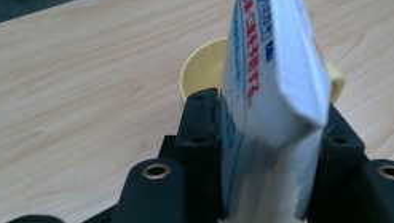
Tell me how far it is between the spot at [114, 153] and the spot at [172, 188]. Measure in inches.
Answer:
Roughly 9.5 in in a straight line.
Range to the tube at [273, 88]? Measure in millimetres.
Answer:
About 65 mm.
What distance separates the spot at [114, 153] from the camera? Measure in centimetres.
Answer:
Maybe 30.0 cm.
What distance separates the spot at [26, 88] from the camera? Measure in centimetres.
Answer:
Around 34.6 cm.
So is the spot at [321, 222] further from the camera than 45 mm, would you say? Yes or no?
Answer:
Yes
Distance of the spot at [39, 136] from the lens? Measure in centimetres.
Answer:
Around 31.2 cm.
